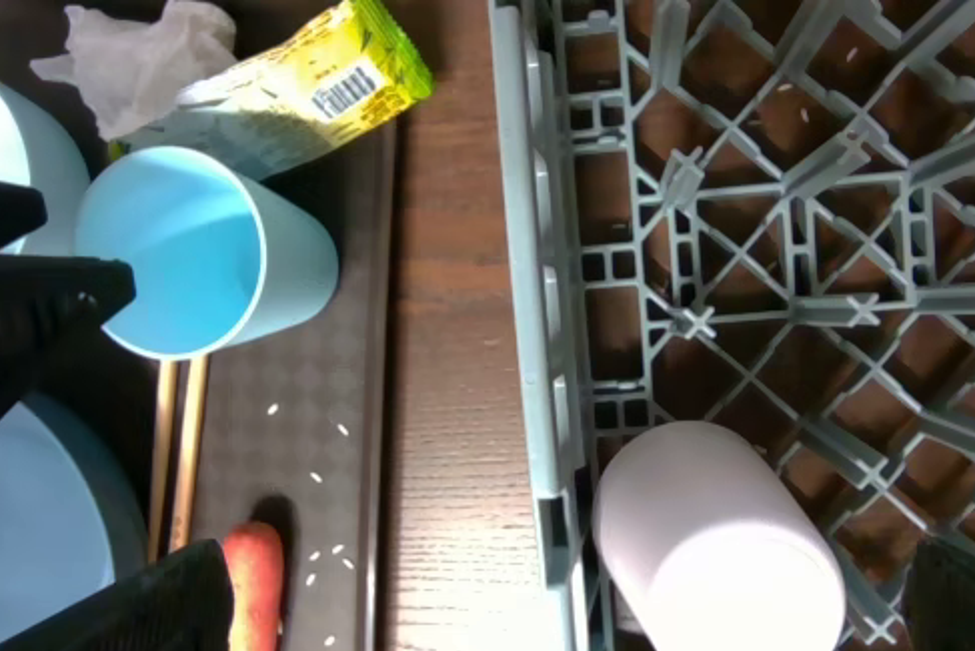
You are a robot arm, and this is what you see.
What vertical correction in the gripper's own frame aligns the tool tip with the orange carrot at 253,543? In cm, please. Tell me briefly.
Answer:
Go 13.7 cm down.
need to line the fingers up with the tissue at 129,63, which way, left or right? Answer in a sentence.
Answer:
The lateral correction needed for the tissue at 129,63 is to the left.
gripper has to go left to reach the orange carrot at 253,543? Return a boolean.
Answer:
true
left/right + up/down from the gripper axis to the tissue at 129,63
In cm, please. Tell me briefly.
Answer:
Move the gripper 20.5 cm left and 7.1 cm up.
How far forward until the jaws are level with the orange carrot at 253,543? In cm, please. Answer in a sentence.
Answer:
The approach-axis offset between the TCP and the orange carrot at 253,543 is 17.0 cm.
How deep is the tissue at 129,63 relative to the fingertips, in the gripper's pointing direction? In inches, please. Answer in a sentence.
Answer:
Ignoring sideways offset, the tissue at 129,63 is ahead of the fingertips along the approach axis by 9.8 in.
